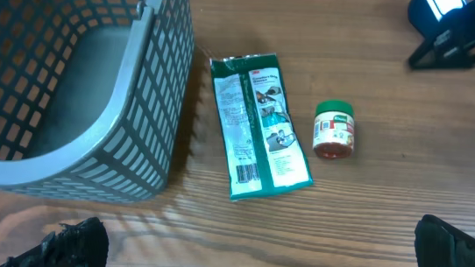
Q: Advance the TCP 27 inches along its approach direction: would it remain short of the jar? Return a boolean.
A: False
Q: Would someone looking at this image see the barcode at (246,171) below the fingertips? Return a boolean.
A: False
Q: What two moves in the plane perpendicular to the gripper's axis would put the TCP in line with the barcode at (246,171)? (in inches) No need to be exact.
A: Left: 1 inch, then down: 8 inches
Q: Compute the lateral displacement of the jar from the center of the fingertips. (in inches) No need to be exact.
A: Right: 4 inches
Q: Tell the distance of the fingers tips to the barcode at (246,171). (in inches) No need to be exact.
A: Approx. 15 inches
